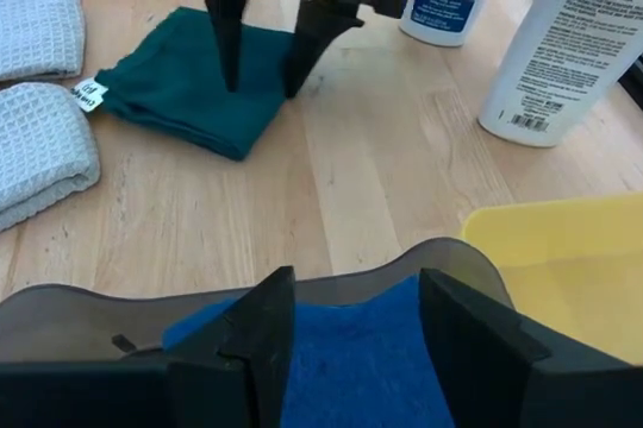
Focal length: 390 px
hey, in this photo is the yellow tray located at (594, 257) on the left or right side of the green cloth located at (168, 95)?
Right.
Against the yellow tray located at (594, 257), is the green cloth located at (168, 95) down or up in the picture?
Up.
